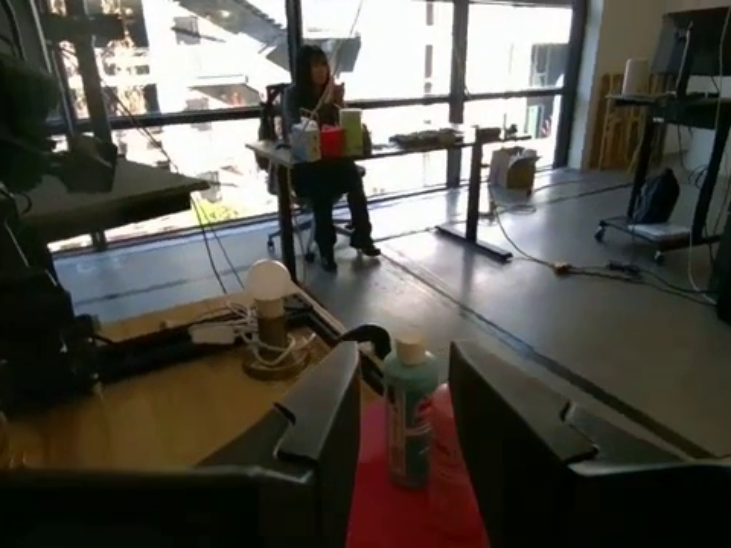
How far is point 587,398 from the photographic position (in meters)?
1.934

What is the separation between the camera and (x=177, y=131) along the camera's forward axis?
11.225 feet

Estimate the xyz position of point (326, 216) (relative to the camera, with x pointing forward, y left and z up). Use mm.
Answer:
(3026, 237, 349)

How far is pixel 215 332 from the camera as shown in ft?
2.353

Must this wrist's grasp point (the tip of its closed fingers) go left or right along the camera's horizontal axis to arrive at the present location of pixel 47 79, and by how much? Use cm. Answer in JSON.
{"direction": "left", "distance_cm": 32.0}

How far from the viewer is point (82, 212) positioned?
0.948 m

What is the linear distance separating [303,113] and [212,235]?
1.416 meters

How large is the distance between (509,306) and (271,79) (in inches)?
93.50

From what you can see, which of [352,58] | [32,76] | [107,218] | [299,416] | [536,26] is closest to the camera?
[299,416]

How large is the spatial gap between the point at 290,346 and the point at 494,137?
8.271ft

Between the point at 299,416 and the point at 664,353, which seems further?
the point at 664,353

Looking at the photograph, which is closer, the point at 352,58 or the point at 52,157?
the point at 52,157

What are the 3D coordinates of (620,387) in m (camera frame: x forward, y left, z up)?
(1.990, -1.032, -0.460)

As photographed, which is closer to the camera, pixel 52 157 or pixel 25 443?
pixel 52 157

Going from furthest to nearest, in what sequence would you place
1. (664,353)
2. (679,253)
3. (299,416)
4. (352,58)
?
(352,58)
(679,253)
(664,353)
(299,416)

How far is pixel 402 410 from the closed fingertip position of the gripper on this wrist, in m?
0.358

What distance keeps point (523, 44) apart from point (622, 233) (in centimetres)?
216.2

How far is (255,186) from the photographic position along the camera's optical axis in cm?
380.0

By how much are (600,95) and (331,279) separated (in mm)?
3572

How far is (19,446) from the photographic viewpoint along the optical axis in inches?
21.75

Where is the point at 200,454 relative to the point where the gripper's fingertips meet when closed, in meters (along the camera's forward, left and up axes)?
(0.429, 0.191, -0.179)

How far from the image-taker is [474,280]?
2927mm

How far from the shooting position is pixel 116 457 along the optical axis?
0.536 metres

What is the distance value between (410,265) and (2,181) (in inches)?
109.63

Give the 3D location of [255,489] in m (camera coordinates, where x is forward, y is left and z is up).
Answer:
(0.034, 0.008, -0.015)

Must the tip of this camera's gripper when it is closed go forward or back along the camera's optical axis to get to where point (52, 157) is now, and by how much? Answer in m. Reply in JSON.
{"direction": "forward", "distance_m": 0.371}

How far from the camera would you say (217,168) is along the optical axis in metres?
3.621
